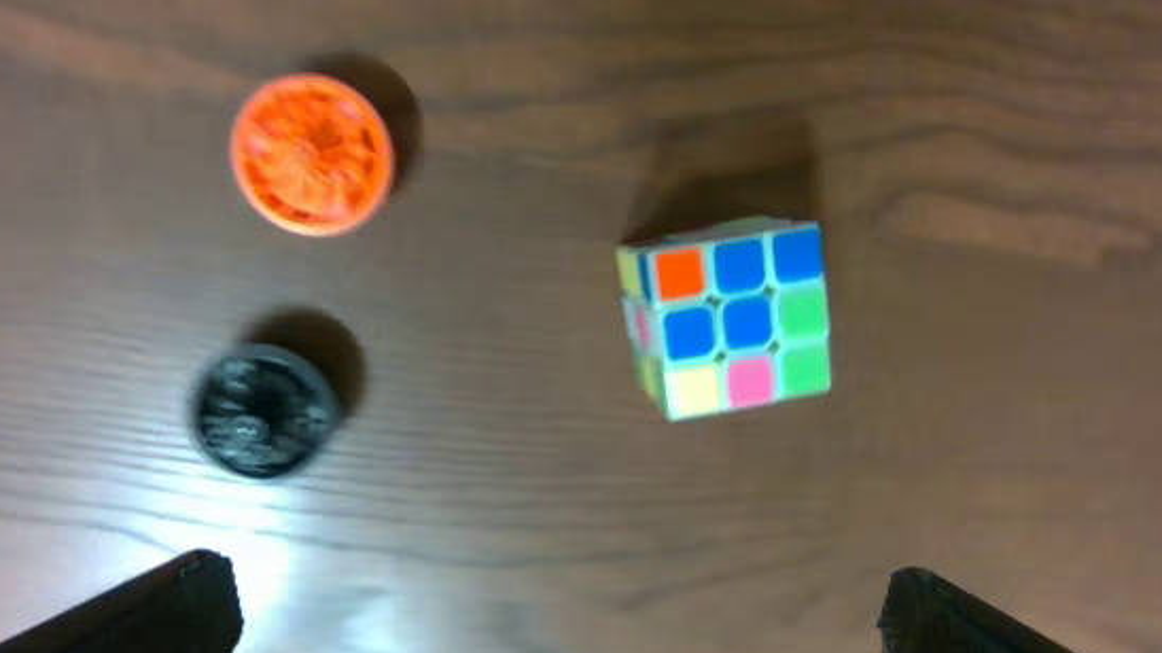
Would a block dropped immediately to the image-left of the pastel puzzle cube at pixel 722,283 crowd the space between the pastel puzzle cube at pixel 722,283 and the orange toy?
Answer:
yes
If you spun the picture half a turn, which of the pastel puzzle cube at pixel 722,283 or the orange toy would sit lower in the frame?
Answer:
the orange toy
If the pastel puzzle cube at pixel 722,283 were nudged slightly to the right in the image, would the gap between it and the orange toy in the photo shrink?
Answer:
no
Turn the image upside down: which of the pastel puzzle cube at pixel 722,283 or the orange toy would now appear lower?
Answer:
the orange toy
